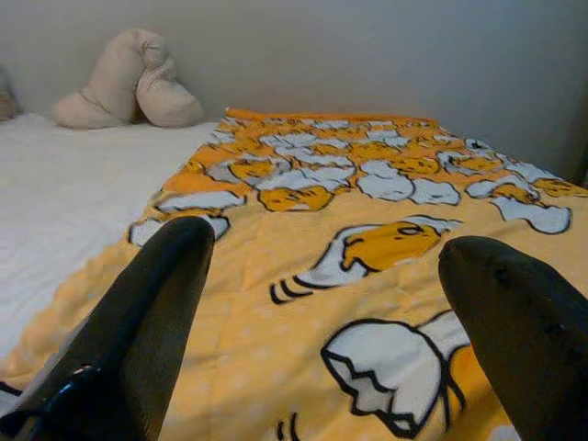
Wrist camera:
The estimated depth of the spot at (491, 348) from the camera is eighty-three millimetres.
The spot at (474, 239) has a depth from the camera of ninety-five millimetres.
The spot at (405, 164) is more remote from the camera than the spot at (584, 252) by three hundred forty-eight millimetres.
